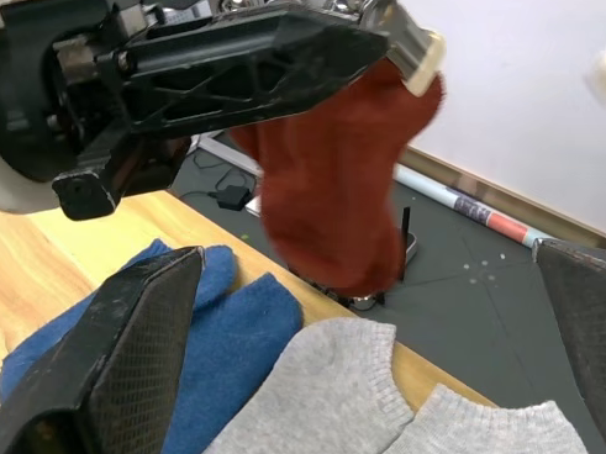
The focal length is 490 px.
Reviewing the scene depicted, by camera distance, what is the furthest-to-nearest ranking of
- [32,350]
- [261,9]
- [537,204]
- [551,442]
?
1. [537,204]
2. [32,350]
3. [551,442]
4. [261,9]

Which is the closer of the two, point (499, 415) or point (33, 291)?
point (499, 415)

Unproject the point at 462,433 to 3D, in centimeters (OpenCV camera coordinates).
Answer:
(8.9, 11.5, 26.7)

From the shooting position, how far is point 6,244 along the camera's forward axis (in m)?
0.462

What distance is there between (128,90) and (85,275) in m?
0.331

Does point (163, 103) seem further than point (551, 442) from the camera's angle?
No

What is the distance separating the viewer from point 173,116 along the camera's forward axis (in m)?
0.131

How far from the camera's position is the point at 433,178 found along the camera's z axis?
4.428 feet

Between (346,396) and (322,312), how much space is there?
0.224 feet

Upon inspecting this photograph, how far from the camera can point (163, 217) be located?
1.466 feet

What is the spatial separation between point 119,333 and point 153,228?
38.7 centimetres

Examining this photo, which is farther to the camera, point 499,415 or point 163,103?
point 499,415

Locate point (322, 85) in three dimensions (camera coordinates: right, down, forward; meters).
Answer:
(0.005, -0.037, 0.124)

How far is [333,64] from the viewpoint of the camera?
0.123 metres

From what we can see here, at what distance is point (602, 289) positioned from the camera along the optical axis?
0.077 metres

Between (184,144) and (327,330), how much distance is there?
21.5 cm

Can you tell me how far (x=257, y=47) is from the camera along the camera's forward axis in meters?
0.119

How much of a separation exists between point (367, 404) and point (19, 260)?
33.7cm

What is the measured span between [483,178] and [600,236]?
0.307 metres

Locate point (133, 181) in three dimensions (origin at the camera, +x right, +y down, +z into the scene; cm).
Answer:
(-4.9, -1.3, 14.2)

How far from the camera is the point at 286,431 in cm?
29.3

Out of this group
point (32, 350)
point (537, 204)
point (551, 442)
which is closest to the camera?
point (551, 442)

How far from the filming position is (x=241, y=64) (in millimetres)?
120
